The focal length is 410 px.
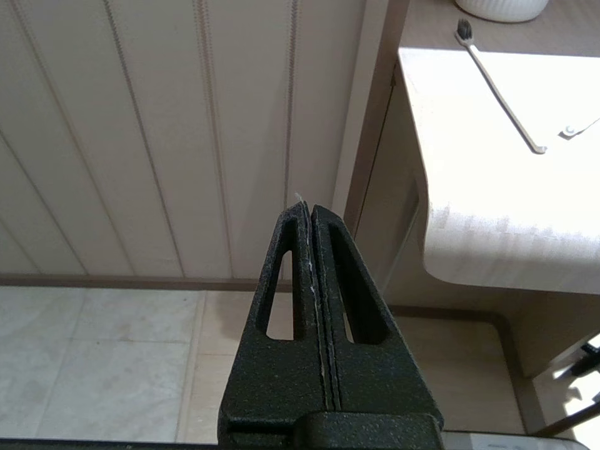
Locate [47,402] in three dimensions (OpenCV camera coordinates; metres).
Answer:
(-0.558, 0.393, 0.857)

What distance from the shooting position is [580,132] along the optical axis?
13.90 inches

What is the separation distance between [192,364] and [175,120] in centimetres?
56.6

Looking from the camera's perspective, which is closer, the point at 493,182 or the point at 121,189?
the point at 493,182

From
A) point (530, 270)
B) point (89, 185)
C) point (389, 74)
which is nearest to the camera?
point (530, 270)

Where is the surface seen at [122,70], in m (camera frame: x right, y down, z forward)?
(-0.257, -0.223, 0.575)

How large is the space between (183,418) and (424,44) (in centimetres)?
82.7

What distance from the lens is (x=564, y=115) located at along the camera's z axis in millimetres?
369

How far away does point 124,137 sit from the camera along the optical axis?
2.199 ft

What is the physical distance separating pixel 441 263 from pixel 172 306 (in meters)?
0.832

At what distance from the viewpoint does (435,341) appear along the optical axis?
1.007m

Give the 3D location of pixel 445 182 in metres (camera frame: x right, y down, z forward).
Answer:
(0.110, -0.032, 0.316)

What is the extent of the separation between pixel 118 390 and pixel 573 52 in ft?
3.221

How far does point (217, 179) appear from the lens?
753 millimetres

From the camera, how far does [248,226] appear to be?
870mm

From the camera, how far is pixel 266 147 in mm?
693

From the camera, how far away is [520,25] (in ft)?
1.481

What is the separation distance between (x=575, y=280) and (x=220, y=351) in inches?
30.85

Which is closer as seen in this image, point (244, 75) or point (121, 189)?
point (244, 75)

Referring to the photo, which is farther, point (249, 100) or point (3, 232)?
point (3, 232)

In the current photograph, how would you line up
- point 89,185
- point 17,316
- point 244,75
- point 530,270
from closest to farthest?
point 530,270, point 244,75, point 89,185, point 17,316

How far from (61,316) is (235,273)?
450 millimetres

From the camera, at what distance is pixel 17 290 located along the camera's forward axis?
1.015 meters
